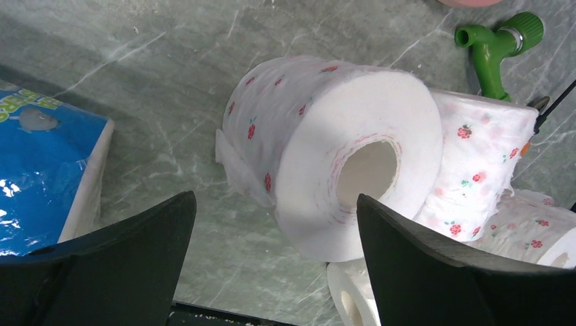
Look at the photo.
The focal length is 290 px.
Operator: If this photo were mirrored horizontally, on which side of the gripper would the plain roll at column 348, row 278 appear, right or left?
Robot: Left.
Operator: If the two objects were actually the same size, which would look bigger in the image, the plain roll at column 348, row 278 or the rose-dotted paper towel roll at column 329, row 136?
Robot: The rose-dotted paper towel roll.
Operator: If detections are sorted by top-left-origin y in ascending order, which comes first, the plain roll at column 348, row 278 or the rose-dotted paper towel roll at column 329, row 136?
Robot: The rose-dotted paper towel roll.
Operator: If depth keying removed only the more distant of the plain roll at column 348, row 278 and the rose-dotted paper towel roll at column 329, row 136, would the rose-dotted paper towel roll at column 329, row 136 disappear from the picture?
Robot: No.
